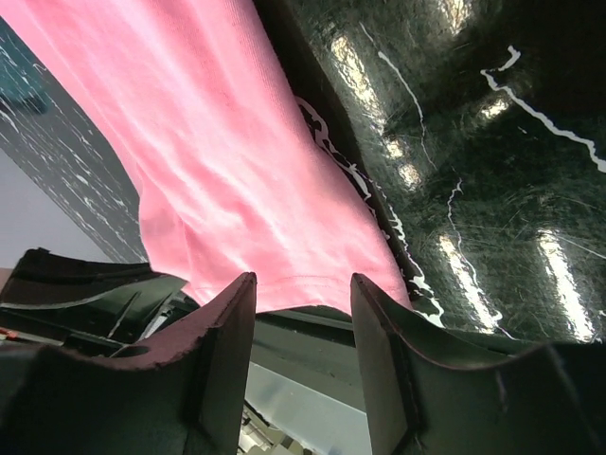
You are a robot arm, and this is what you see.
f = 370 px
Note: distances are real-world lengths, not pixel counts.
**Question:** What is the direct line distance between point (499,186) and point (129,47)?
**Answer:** 16.3 centimeters.

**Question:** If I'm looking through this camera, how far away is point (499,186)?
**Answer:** 12.1 centimeters.

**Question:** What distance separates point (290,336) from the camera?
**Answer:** 36.7 centimeters.

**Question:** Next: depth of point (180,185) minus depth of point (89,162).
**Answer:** -16.5 centimeters.

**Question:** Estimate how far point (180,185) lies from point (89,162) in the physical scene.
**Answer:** 22.9 centimeters.

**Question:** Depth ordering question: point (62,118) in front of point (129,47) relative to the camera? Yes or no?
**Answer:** No.

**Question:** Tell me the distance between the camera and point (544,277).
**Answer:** 13.4 centimeters.

